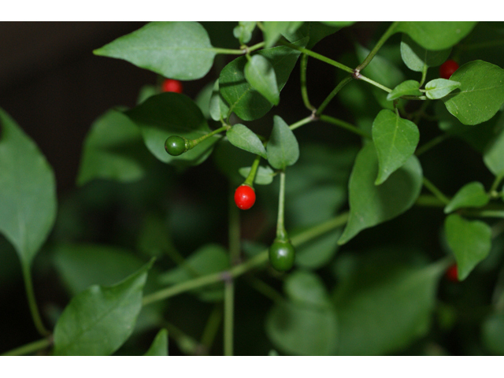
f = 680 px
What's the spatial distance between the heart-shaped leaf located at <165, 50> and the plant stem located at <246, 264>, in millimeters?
About 112mm.

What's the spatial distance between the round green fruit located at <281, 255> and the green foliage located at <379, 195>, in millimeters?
About 32mm.

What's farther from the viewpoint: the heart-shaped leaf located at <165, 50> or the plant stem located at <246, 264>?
Looks like the plant stem.

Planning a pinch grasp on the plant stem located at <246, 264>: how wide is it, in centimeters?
About 0.3cm across.

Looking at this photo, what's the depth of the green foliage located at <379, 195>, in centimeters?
The depth is 18.2cm.

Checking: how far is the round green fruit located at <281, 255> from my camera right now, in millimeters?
About 173mm from the camera.

